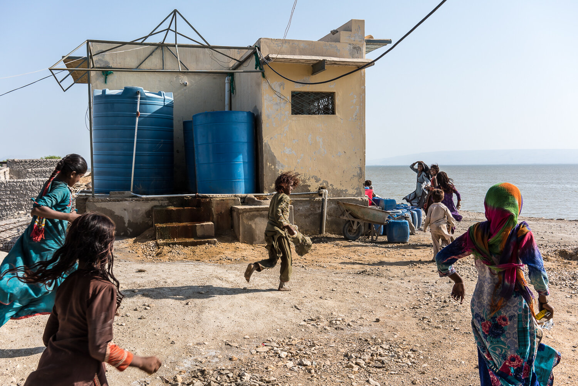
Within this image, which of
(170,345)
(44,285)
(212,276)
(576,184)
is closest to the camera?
(44,285)

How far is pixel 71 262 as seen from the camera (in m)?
1.88

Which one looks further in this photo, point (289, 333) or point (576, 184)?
point (576, 184)

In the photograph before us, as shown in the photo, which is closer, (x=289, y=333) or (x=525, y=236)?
(x=525, y=236)

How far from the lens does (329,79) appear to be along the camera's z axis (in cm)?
926

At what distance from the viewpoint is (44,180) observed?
45.6 feet

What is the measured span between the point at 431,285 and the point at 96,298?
4.97 m

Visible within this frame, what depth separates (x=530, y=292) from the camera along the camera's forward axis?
2434mm

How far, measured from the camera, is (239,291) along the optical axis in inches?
213

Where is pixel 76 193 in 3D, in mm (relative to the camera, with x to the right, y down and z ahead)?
(-5026, 18, 10398)

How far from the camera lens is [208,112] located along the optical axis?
8.65 m

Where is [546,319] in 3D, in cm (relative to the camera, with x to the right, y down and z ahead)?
(149, 73, 255)

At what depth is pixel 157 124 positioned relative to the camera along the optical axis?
9164 millimetres

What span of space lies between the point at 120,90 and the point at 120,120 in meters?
0.62

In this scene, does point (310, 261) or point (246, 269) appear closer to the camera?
point (246, 269)

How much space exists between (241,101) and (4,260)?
25.4 feet

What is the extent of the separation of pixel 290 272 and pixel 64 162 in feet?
9.89

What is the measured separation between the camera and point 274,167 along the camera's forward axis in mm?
9055

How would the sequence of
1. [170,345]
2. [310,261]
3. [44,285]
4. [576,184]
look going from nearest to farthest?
[44,285] → [170,345] → [310,261] → [576,184]

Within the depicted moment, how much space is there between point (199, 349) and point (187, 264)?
3.13 meters

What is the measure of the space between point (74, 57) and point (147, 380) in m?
9.65

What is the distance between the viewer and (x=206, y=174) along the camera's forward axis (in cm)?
879

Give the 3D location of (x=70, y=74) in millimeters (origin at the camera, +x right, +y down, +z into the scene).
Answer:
(-4534, -2461, 9117)
